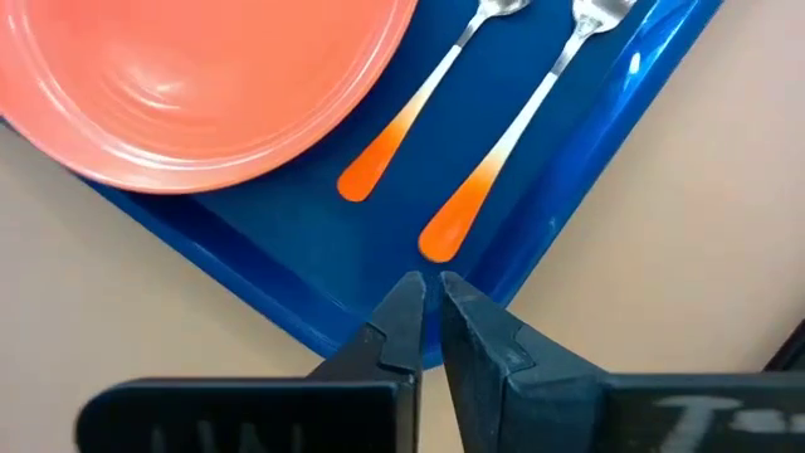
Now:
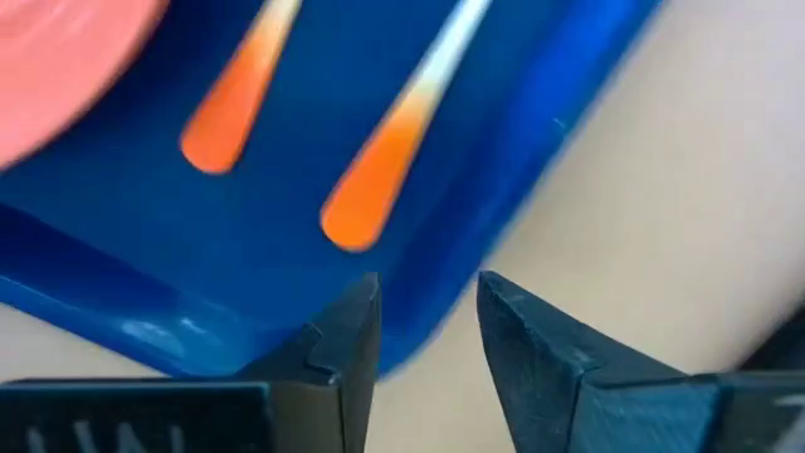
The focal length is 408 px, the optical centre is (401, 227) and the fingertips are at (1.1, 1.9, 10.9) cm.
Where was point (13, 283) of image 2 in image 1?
[221, 264]
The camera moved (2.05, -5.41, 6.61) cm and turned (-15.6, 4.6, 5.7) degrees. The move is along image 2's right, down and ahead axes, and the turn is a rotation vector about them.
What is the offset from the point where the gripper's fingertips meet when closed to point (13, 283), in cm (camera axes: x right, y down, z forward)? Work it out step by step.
In image 1: (221, 264)
Lens distortion: small
Without the rotation = (221, 264) rotated by (15.6, -4.6, -5.7) degrees = (178, 172)
Disparity in x = 178 − 13 = 165 px
Pixels from centre = 178 − 401 = -223 px
Depth = (focal length × move right − pixels from centre × move ahead) / disparity = (408 × 2.05 − (-223) × 6.61) / 165 = (836.4 − (-1474.03)) / 165 = 2310.43 / 165 = 14.0 cm
Right of the camera ≈ -13.5 cm
Down from the camera ≈ 2.0 cm
From the fingertips = (right, down, depth) − fingertips = (-13.5, 2.0, 14.0) − (1.1, 1.9, 10.9) = (-14.6, 0.1, 3.1) cm
Between the fingers? no
